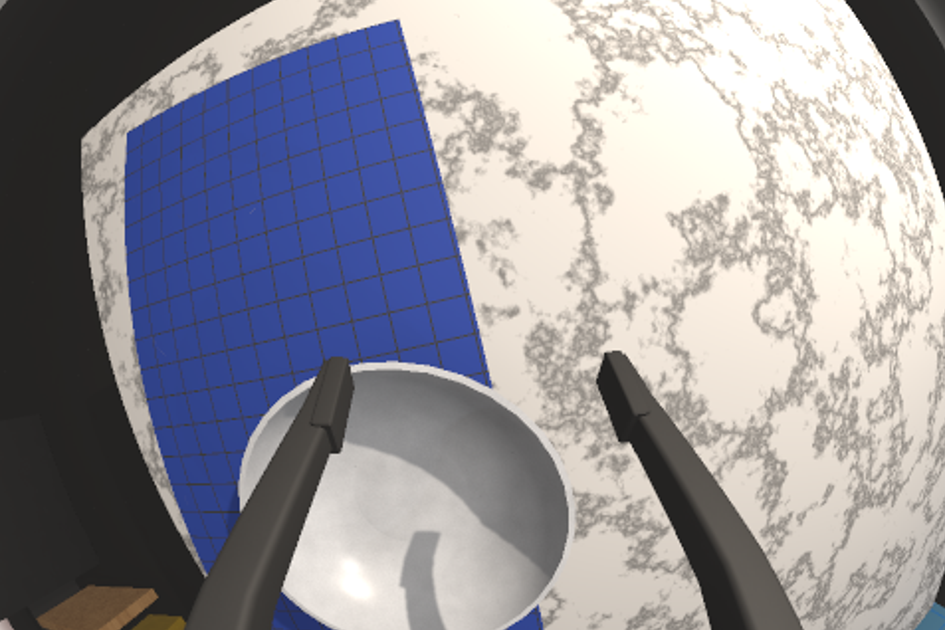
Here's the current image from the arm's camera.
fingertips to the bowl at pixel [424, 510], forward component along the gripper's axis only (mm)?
19 mm
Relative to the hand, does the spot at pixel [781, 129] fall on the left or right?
Right
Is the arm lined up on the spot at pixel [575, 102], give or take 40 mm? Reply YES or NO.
NO
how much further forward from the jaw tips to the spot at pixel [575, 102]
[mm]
153 mm
